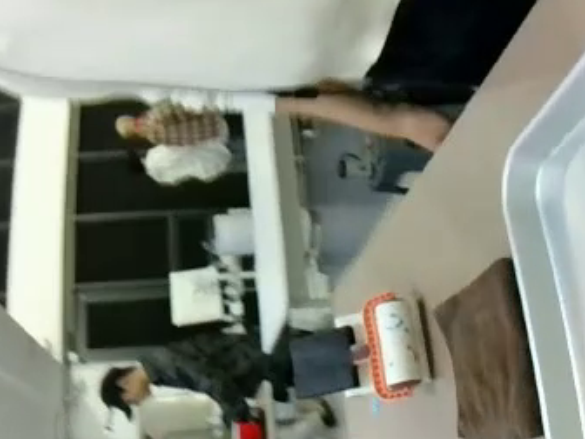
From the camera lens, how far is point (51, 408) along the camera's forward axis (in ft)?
17.118

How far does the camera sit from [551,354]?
1.488ft

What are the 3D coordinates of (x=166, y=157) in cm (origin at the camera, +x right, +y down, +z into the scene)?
(-102.4, -51.7, 511.3)

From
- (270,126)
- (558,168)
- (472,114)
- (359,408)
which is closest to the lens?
(558,168)

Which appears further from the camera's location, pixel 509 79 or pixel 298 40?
pixel 298 40

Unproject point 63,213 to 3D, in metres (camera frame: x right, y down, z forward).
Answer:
(-2.126, -0.094, 5.671)

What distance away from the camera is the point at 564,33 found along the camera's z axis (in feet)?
1.467

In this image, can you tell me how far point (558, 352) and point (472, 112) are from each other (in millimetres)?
264

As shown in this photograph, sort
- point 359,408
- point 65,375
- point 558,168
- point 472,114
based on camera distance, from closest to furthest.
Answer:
1. point 558,168
2. point 472,114
3. point 359,408
4. point 65,375

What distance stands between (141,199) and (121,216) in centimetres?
26.2

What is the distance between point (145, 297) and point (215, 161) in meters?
1.736

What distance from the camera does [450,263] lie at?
682mm

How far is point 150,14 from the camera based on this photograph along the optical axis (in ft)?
2.009

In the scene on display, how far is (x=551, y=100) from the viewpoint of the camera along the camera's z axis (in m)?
0.439

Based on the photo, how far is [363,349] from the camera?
0.756 m

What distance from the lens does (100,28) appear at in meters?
0.620

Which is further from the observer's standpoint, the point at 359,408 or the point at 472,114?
the point at 359,408

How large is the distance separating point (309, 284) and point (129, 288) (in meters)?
4.263

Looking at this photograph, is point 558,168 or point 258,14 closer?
point 558,168

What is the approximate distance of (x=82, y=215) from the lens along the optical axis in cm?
590.2

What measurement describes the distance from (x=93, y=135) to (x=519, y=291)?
5.902m

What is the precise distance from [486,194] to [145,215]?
5.659 metres

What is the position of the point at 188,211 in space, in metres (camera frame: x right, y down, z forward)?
(-0.997, -0.087, 6.087)
